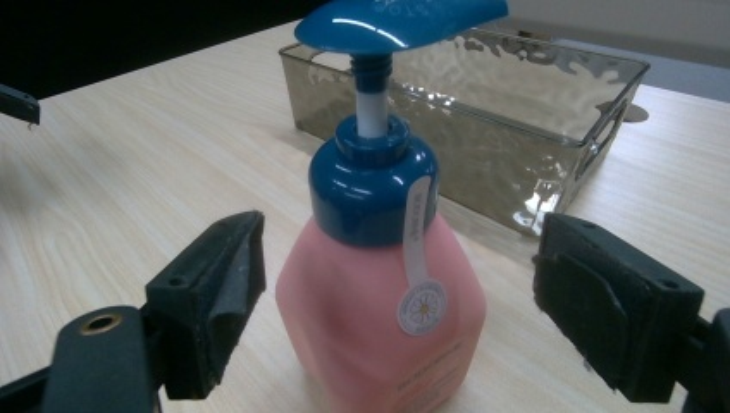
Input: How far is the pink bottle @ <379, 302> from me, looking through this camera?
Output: 10.9 cm
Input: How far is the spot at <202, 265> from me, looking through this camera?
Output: 7.0 cm
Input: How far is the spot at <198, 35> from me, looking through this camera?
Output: 107.8 cm
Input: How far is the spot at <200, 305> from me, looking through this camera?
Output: 6.5 cm
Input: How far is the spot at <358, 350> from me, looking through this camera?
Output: 11.5 cm
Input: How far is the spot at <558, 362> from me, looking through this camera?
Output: 19.2 cm
